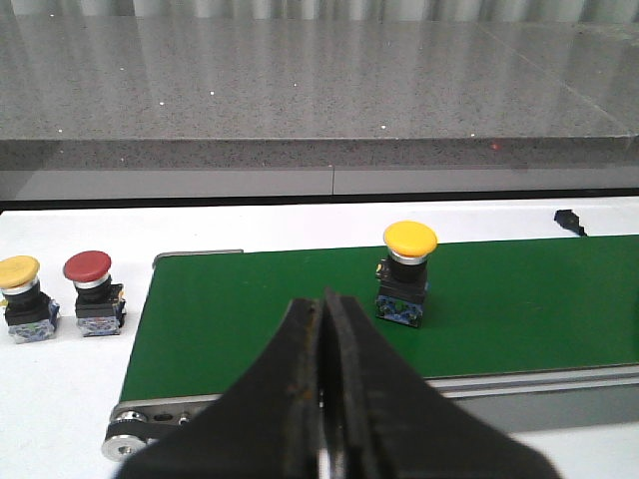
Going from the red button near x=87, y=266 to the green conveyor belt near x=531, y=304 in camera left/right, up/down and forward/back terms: 14.6 in to the right, 1.1 in down and 0.8 in back.
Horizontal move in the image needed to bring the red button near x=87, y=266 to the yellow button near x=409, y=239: right.
